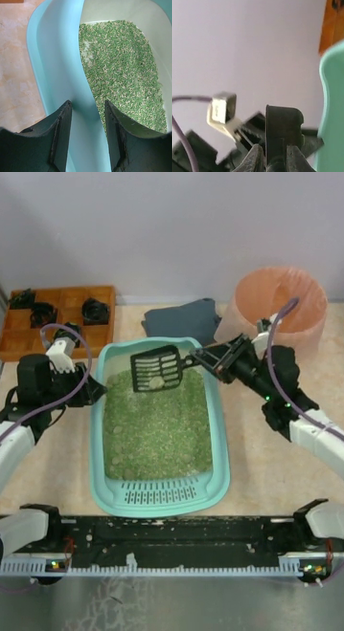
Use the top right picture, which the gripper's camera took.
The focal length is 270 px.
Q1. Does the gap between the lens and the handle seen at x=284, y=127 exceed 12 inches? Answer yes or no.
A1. no

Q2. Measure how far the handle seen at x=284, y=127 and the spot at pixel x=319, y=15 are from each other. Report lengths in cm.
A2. 72.6

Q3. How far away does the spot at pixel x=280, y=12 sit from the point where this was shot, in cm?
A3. 81.9

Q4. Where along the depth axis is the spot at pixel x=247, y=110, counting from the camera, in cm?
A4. 79.2

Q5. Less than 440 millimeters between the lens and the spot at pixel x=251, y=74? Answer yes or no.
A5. no

